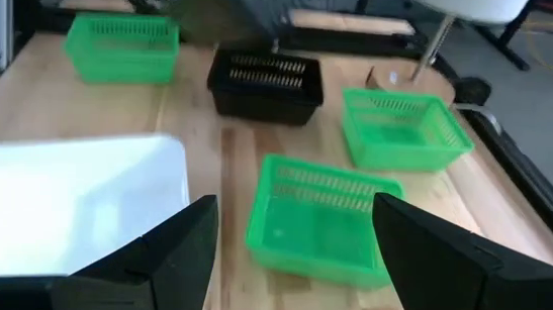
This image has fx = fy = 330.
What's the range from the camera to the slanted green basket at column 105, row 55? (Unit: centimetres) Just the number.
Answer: 44.7
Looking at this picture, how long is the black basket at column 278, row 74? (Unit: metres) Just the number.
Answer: 0.156
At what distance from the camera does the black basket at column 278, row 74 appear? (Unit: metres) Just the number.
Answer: 0.484
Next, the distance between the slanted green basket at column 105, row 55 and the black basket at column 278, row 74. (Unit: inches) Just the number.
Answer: 9.5
